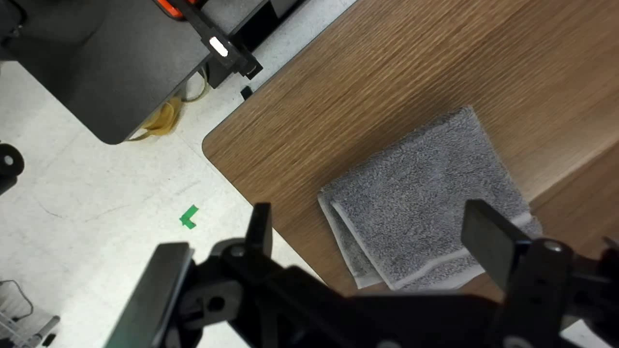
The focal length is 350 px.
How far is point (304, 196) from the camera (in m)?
0.387
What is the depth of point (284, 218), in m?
0.395
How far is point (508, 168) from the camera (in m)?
0.378
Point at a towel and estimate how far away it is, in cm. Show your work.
Position in the image: (392, 204)
Opposite edges: (345, 261), (505, 168)
Span in the image = sqrt((505 - 345)^2 + (261 - 168)^2) = 185 px
Actual span ≈ 19.8 cm
Distance = focal length * actual span / span in the image = 350 * 19.8 / 185 = 37.5 cm
